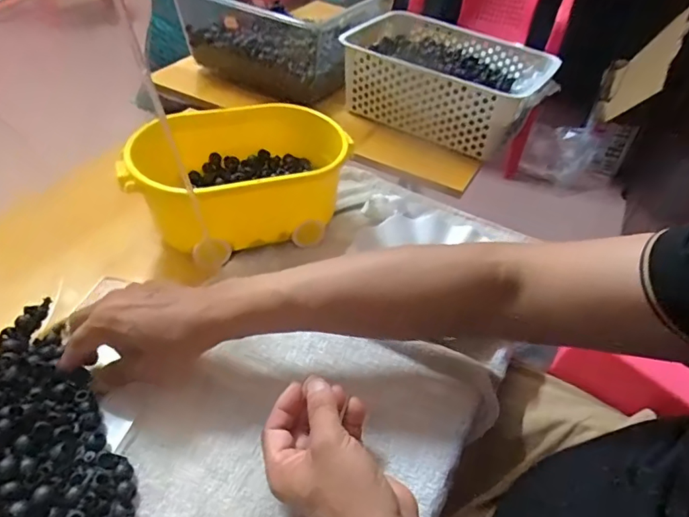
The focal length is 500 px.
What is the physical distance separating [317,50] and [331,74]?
42mm

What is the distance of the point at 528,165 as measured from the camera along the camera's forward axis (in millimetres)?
1770

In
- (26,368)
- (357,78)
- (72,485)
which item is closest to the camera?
(72,485)

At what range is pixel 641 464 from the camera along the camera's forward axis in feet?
1.333

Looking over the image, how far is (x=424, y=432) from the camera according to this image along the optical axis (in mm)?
452

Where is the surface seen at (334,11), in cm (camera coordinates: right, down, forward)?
(-2.3, -58.9, 124.6)

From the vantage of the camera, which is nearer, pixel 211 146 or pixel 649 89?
pixel 211 146

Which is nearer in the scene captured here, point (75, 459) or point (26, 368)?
point (75, 459)

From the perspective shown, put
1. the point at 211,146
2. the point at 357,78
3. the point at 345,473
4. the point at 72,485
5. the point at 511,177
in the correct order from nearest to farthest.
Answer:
the point at 345,473, the point at 72,485, the point at 211,146, the point at 357,78, the point at 511,177

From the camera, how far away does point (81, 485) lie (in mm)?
356

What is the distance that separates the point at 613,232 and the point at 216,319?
1709mm

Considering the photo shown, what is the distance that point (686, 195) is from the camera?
5.374 feet

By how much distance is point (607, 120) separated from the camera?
163.2cm

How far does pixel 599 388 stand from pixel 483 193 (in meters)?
1.271

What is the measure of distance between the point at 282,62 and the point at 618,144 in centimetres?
134.3

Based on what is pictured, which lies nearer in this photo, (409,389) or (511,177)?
(409,389)

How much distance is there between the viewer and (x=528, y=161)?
1758mm

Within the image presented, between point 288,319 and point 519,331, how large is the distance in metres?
0.188

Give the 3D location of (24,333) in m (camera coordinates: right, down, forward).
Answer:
(-0.294, 0.070, 0.457)

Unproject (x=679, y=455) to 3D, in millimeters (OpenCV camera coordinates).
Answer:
(273, 160, 393)

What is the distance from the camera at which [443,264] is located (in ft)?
1.309

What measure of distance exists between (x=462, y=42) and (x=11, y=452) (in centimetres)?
84.7

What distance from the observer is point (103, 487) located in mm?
360
